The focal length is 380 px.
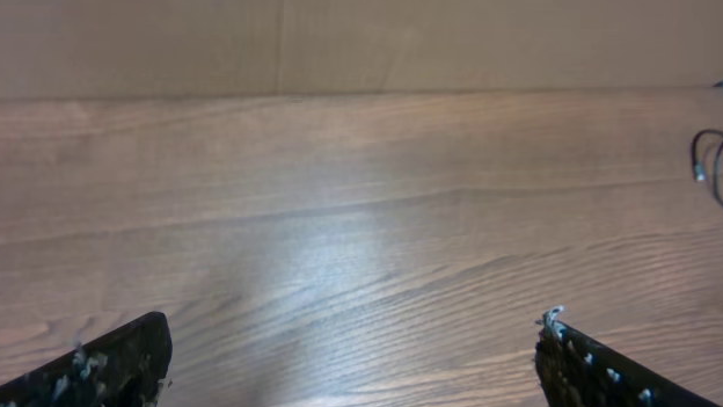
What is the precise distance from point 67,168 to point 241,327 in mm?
268

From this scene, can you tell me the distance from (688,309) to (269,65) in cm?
68.0

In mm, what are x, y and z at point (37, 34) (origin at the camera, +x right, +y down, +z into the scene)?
(-308, -161, 354)

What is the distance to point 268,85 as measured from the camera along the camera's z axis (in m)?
0.485

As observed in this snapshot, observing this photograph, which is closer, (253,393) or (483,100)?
(253,393)

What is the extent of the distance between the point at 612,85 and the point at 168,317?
29.85 inches

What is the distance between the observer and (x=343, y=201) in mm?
483

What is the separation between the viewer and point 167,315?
1.311ft

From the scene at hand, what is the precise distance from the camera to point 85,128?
44.0 cm

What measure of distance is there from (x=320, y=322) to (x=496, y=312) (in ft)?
0.742

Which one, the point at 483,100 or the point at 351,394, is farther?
the point at 483,100

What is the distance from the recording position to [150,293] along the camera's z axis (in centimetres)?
40.3

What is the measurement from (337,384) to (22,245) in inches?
14.41

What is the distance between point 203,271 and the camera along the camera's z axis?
16.58 inches

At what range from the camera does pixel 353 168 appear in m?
0.500

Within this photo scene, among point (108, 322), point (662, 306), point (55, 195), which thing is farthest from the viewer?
point (662, 306)

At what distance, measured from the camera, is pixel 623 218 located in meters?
0.574

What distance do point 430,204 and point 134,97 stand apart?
39.9cm

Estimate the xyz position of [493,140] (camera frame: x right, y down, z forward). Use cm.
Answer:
(19.7, -9.4, 56.4)

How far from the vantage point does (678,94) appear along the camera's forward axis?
688 mm

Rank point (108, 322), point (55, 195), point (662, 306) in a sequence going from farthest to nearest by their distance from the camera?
point (662, 306) > point (55, 195) > point (108, 322)

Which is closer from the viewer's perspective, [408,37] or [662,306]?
[408,37]

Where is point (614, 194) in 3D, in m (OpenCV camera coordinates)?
(0.394, -0.014, 0.584)
